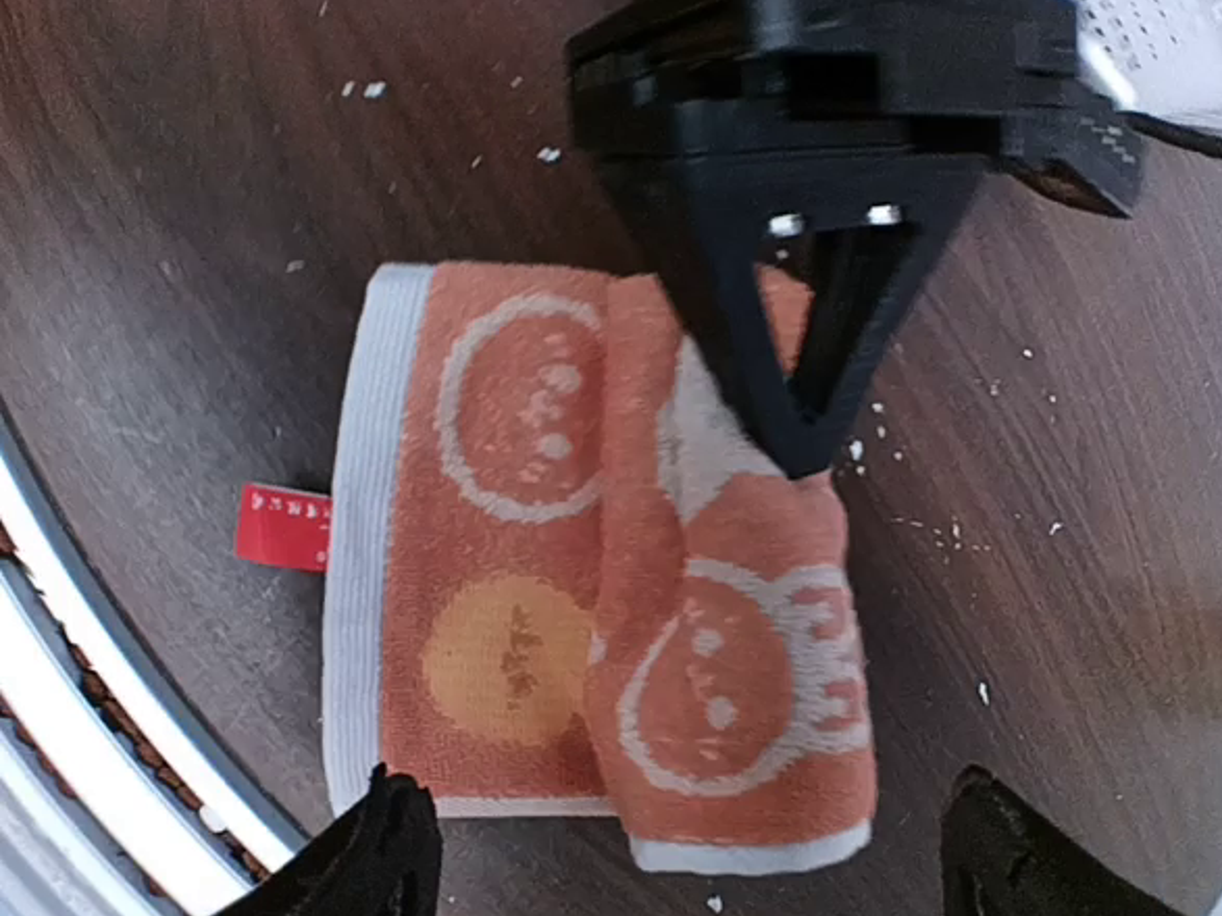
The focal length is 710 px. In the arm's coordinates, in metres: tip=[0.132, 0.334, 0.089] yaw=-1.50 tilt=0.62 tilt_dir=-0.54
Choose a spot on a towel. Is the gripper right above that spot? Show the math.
Towel: at (590, 615)
Going straight down, the gripper lands at: (594, 720)
Gap right in the image ≈ 0.004 m
Gap up in the image ≈ 0.021 m
Image right, in the arm's axes = (cos(yaw), sin(yaw)) = (cos(-1.50), sin(-1.50)) = (0.071, -0.997)
Image up, in the arm's axes = (-sin(yaw), cos(yaw)) = (0.997, 0.071)
Move = gap right * image right + gap up * image up = 0.004 * (0.071, -0.997) + 0.021 * (0.997, 0.071) = (0.021, -0.002) m
Target = tip + move = (0.132, 0.334) + (0.021, -0.002) = (0.153, 0.332) m
Distance to move = sqrt(0.021^2 + (-0.002)^2) = 0.021 m
Lined up (within 0.02 m)? 0.021 >= 0.02, so no
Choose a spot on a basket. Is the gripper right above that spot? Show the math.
Basket: at (1218, 28)
Going straight down, the gripper lands at: (594, 720)
Gap right in the image ≈ 0.235 m
Gap up in the image ≈ 0.223 m
Image right, in the arm's axes = (cos(yaw), sin(yaw)) = (cos(-1.50), sin(-1.50)) = (0.071, -0.997)
Image up, in the arm's axes = (-sin(yaw), cos(yaw)) = (0.997, 0.071)
Move = gap right * image right + gap up * image up = 0.235 * (0.071, -0.997) + 0.223 * (0.997, 0.071) = (0.239, -0.218) m
Target = tip + move = (0.132, 0.334) + (0.239, -0.218) = (0.371, 0.116) m
Distance to move = sqrt(0.239^2 + (-0.218)^2) = 0.323 m
Lined up (within 0.02 m)? 0.323 >= 0.02, so no
